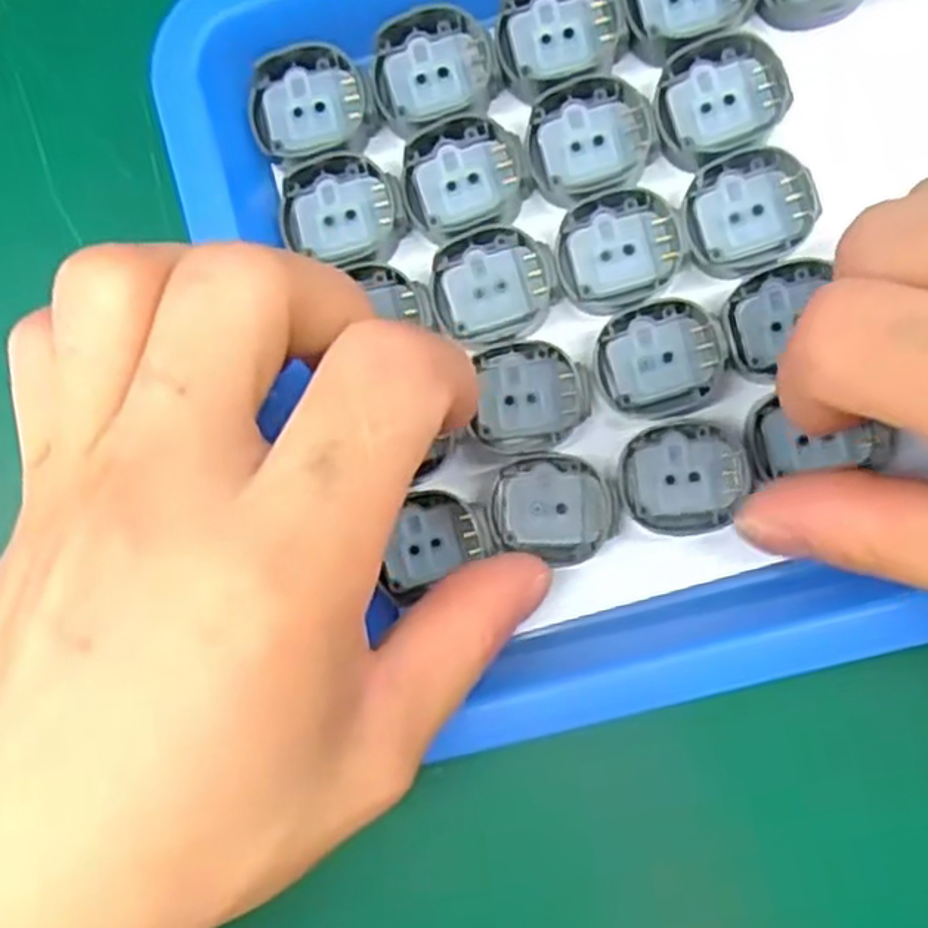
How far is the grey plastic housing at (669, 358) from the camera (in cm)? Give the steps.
Opposite edges: (596, 358), (726, 358)
Actual size ≈ 2.9 cm
Size in pixels = 726 − 596 = 130 px
Focal length ≈ 930 px
Depth = focal length × actual size ÷ size in pixels = 930 × 2.9 ÷ 130 = 20.7 cm
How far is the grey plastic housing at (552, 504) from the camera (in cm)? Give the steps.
Opposite edges: (490, 511), (615, 511)
Actual size ≈ 2.8 cm
Size in pixels = 615 − 490 = 125 px
Depth = focal length × actual size ÷ size in pixels = 930 × 2.8 ÷ 125 = 20.8 cm
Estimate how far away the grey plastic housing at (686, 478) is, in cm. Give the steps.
Opposite edges: (621, 478), (750, 478)
Actual size ≈ 2.9 cm
Size in pixels = 750 − 621 = 129 px
Depth = focal length × actual size ÷ size in pixels = 930 × 2.9 ÷ 129 = 20.9 cm
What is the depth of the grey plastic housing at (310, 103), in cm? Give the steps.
Opposite edges: (249, 105), (371, 105)
Actual size ≈ 2.8 cm
Size in pixels = 371 − 249 = 122 px
Depth = focal length × actual size ÷ size in pixels = 930 × 2.8 ÷ 122 = 21.3 cm
